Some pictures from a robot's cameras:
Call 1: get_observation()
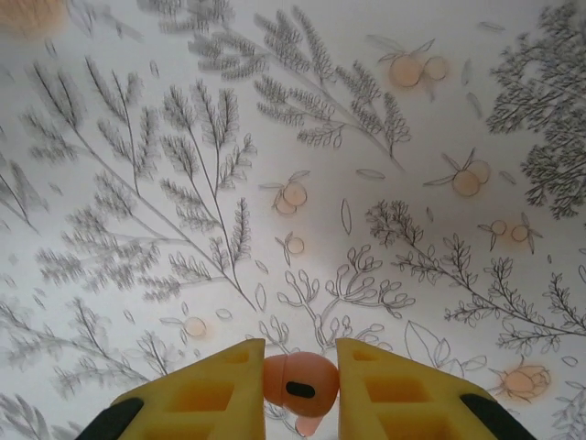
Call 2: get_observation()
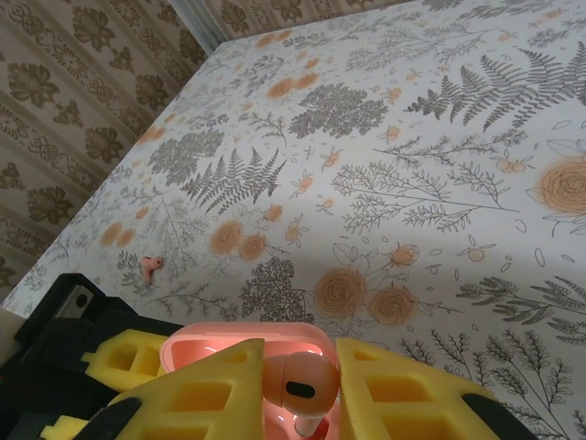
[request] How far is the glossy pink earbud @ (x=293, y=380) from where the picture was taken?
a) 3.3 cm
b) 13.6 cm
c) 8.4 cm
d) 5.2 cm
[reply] c) 8.4 cm
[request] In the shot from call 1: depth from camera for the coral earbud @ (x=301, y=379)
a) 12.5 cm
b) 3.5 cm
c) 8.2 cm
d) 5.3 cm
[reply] c) 8.2 cm
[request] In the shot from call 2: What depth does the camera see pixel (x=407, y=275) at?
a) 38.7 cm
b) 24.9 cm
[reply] b) 24.9 cm
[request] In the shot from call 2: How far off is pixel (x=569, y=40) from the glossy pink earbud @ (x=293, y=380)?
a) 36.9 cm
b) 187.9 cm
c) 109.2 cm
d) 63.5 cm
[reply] a) 36.9 cm
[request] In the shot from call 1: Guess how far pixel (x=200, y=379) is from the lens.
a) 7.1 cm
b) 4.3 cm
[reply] a) 7.1 cm
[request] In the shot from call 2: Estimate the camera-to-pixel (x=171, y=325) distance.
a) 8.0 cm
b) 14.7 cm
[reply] b) 14.7 cm
